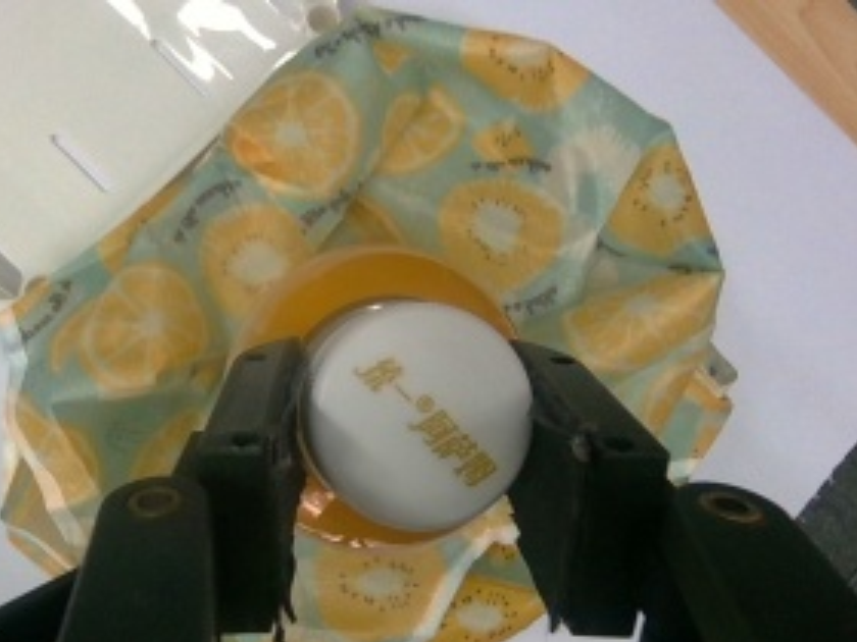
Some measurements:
[request] what depth is the fruit-printed cloth bag seen at [430, 139] at
[reply] about 0.267 m
[request] Give your best guess for how wide the white cap seen at [414, 405] is.
[reply] about 0.032 m
[request] How far does the white cap seen at [414, 405] lie from the point of view of this shot?
[reply] about 0.093 m
